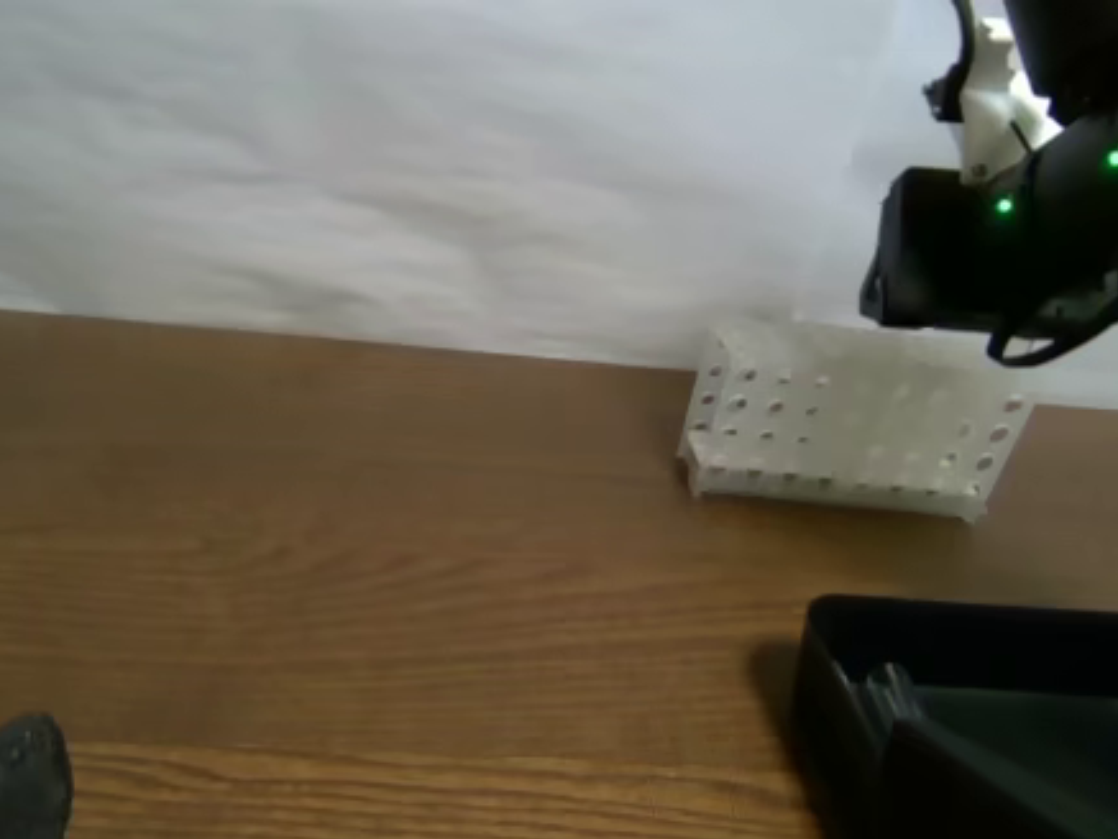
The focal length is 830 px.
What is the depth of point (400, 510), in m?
0.44
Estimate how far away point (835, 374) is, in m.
0.45
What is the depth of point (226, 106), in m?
0.54
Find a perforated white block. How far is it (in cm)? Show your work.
Pixel: (855, 420)
Endpoints: (688, 403), (1019, 432)
Apparent size = sqrt((1019 - 688)**2 + (432 - 403)**2) = 332 px
True size ~ 18.9 cm
Depth = focal length * true size / apparent size = 830 * 18.9 / 332 = 47.2 cm
